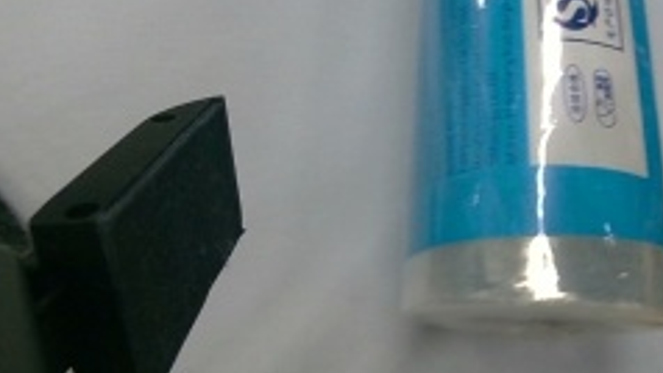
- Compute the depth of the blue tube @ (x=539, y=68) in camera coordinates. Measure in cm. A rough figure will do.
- 12 centimeters
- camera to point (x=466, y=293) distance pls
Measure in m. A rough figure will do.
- 0.11 meters
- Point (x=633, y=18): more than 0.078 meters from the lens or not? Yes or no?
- yes
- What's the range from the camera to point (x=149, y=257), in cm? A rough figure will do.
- 8 centimeters
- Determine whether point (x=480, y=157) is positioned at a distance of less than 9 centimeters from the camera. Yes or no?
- no
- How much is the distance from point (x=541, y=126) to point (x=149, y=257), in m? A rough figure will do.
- 0.08 meters
